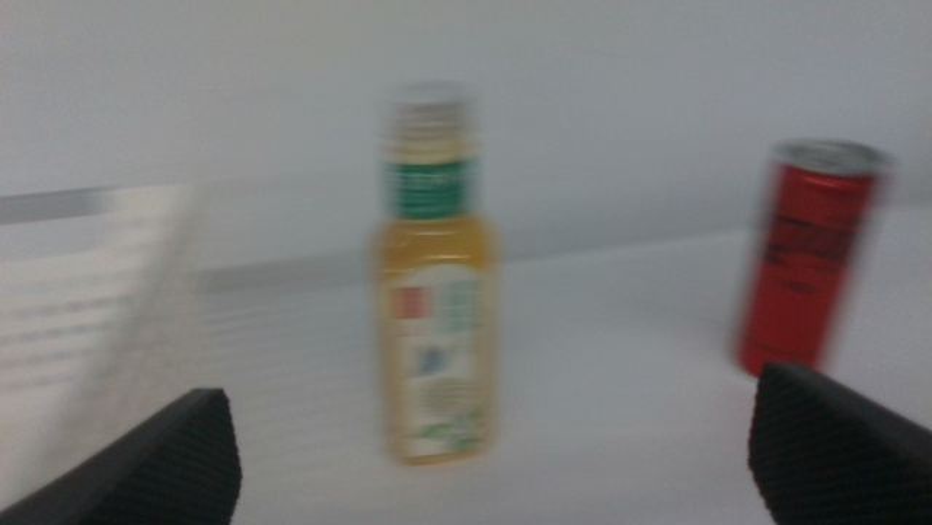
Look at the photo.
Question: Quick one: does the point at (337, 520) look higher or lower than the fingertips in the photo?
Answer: Lower.

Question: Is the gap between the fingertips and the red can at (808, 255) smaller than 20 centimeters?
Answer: No.

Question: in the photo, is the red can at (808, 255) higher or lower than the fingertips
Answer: Higher.

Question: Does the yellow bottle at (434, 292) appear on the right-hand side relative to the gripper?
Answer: No.

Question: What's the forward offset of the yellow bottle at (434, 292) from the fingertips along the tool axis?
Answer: 18.3 centimeters.

